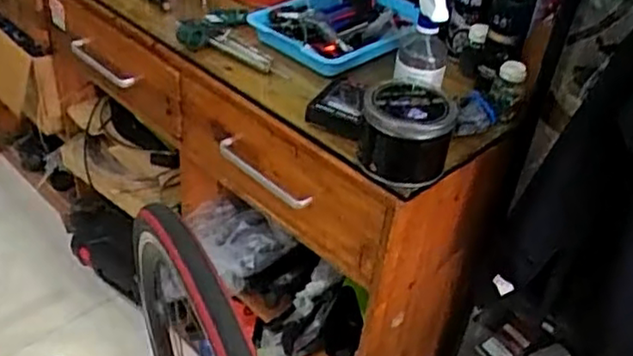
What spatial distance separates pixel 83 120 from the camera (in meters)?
1.713

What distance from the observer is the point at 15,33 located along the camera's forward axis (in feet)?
5.367

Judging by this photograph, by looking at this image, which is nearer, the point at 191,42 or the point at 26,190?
the point at 191,42

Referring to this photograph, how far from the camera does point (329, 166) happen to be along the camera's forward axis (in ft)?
3.358

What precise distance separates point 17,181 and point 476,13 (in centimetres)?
149.9

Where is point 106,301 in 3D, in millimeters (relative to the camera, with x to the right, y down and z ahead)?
(-532, 312, 1690)

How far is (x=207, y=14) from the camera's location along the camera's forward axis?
1.317 m

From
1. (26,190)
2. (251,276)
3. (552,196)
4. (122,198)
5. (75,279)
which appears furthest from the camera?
(26,190)

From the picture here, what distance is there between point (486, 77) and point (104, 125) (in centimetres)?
89.3

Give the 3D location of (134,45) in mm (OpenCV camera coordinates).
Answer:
(-348, -254, 1278)

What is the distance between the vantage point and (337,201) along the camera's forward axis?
1.046m

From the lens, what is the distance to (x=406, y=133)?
90.3 cm

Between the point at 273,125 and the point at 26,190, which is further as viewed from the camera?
the point at 26,190

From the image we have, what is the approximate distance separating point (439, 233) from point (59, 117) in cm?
109.0

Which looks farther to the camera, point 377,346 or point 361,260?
point 377,346

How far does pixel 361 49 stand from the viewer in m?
1.227

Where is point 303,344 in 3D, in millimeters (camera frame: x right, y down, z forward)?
(-25, 312, 1252)

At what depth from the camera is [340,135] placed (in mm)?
1019

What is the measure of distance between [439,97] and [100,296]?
3.691 feet

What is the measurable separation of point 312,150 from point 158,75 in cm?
40.0

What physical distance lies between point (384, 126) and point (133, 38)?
599 millimetres

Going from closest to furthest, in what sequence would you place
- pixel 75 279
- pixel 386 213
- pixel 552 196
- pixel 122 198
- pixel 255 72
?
pixel 386 213 → pixel 552 196 → pixel 255 72 → pixel 122 198 → pixel 75 279

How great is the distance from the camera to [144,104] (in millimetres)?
1349
